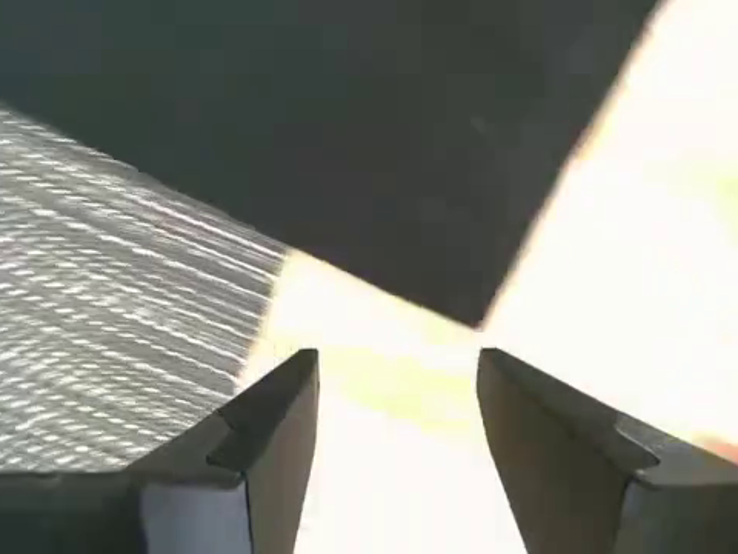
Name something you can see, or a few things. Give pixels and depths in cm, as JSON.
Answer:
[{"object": "napkin", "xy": [315, 106], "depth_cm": 14.2}, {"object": "placemat", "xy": [25, 339], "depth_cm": 15.7}]

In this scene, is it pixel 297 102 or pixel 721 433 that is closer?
pixel 297 102

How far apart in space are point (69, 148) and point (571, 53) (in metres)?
0.147

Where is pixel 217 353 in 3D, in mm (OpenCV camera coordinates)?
(-48, 24, 158)

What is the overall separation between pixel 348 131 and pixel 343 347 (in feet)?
0.215

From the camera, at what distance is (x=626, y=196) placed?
14.8 centimetres

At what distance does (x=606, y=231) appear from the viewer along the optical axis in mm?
151

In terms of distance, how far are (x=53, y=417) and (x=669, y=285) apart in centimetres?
20.2

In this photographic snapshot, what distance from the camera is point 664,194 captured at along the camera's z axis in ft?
0.486

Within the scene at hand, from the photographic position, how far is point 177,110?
0.467 ft

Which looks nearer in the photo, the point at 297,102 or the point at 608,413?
the point at 608,413

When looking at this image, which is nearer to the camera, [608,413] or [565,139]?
[608,413]

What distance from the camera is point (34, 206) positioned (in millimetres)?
148

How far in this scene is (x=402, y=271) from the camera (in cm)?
15.2

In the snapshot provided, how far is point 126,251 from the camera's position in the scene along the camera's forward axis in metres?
0.151

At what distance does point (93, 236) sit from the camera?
0.150 meters

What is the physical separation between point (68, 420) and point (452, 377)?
0.129m

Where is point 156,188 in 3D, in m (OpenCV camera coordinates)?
(-0.064, -0.027, 0.147)
